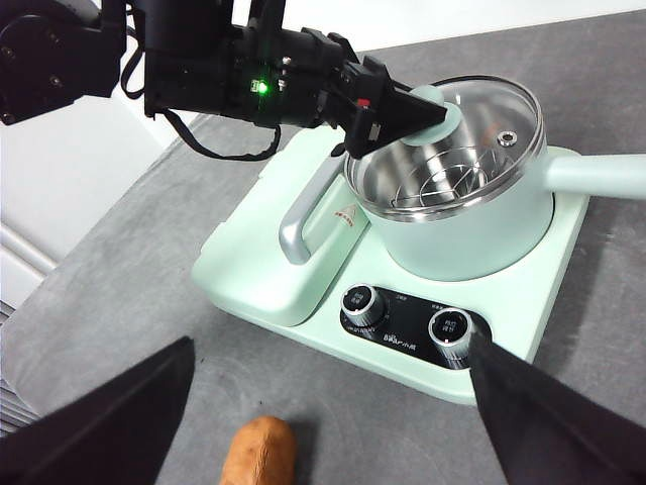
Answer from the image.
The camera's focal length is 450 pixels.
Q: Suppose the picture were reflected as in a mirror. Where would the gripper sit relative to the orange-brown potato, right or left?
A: left
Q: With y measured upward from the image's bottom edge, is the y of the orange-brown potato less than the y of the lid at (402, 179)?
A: yes
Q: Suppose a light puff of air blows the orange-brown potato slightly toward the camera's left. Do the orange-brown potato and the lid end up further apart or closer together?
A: further apart
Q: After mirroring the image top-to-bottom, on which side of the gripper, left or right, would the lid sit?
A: right
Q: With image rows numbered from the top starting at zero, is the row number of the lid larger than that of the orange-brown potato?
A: no
